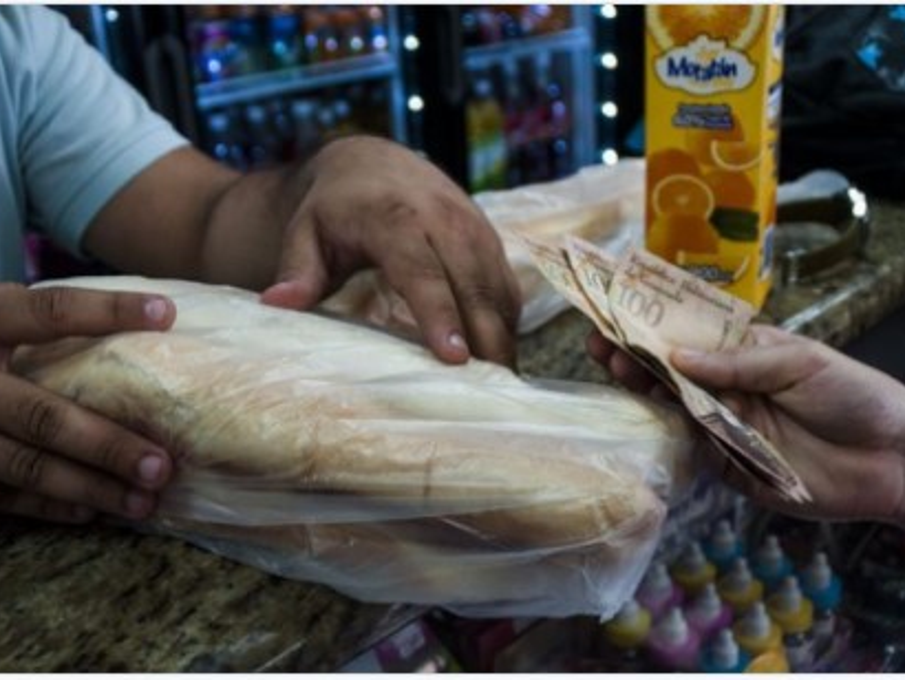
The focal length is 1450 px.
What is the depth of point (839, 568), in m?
1.166
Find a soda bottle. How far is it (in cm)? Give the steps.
Position in the image: (484, 137)
Opposite edges: (482, 76), (488, 188)
Span in the image = sqrt((488 - 482)**2 + (188 - 76)**2) = 112 px
Actual span ~ 19.3 cm
Distance = focal length * actual span / span in the image = 1450 * 19.3 / 112 = 249.9 cm
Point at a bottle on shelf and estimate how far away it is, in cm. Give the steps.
Position in the image: (555, 118)
Opposite edges: (544, 54), (563, 175)
Span in the image = sqrt((563 - 544)**2 + (175 - 54)**2) = 122 px
Actual span ~ 22.7 cm
Distance = focal length * actual span / span in the image = 1450 * 22.7 / 122 = 269.8 cm
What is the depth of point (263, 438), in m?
0.755
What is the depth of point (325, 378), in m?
0.780
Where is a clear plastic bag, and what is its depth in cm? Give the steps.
Position in the image: (385, 458)
Opposite edges: (20, 358), (656, 530)
Span in the image = sqrt((656 - 20)**2 + (530 - 358)**2) = 659 px
Actual span ~ 34.6 cm
Distance = focal length * actual span / span in the image = 1450 * 34.6 / 659 = 76.1 cm
